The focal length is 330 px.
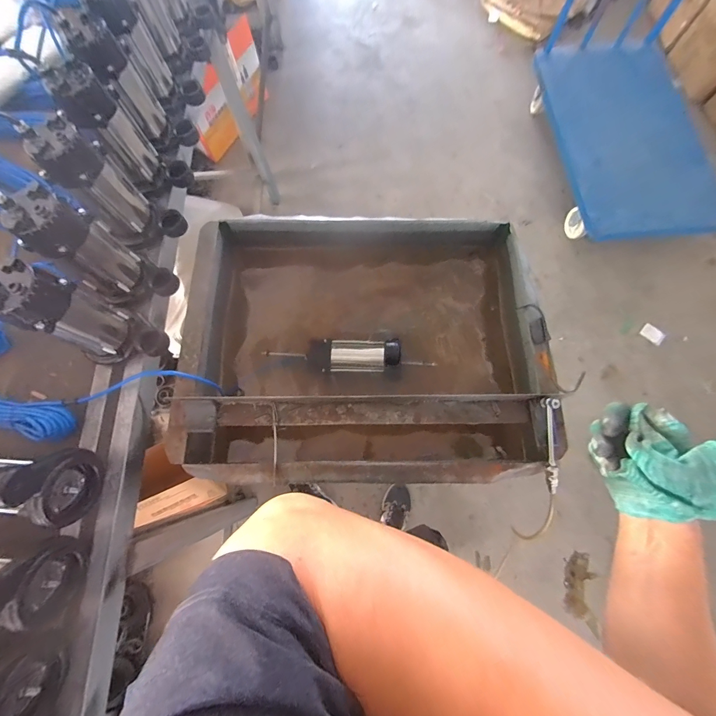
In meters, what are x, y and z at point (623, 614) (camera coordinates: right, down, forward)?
(0.303, 0.294, 0.373)

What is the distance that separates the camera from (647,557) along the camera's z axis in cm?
36.4

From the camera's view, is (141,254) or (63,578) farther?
(141,254)

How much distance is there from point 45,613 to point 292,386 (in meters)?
0.57

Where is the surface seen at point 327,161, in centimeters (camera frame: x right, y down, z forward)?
(-16.1, -103.7, 171.8)

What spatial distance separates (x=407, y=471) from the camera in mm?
610

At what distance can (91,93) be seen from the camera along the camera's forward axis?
0.57 metres

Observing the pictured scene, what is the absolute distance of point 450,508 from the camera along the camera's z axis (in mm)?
1323

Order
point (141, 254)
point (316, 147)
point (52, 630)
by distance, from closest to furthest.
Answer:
point (52, 630)
point (141, 254)
point (316, 147)

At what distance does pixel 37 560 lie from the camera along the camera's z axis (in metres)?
0.49

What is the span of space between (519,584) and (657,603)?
40.37 inches

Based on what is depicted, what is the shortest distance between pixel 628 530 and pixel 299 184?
1840 mm

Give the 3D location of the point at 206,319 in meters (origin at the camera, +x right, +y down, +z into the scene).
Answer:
(-0.334, -0.084, 0.720)

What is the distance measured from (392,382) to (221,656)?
70.8 cm

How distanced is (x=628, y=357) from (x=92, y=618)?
192.0cm

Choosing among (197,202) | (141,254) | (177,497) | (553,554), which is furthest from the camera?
(197,202)

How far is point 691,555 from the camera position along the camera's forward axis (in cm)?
34.6

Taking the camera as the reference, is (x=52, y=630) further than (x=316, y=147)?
No

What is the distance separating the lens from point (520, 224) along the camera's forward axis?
1700 mm

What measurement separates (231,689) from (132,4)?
109.6 cm

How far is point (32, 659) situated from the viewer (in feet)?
1.59

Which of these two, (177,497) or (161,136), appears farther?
(177,497)

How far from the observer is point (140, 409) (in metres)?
0.66
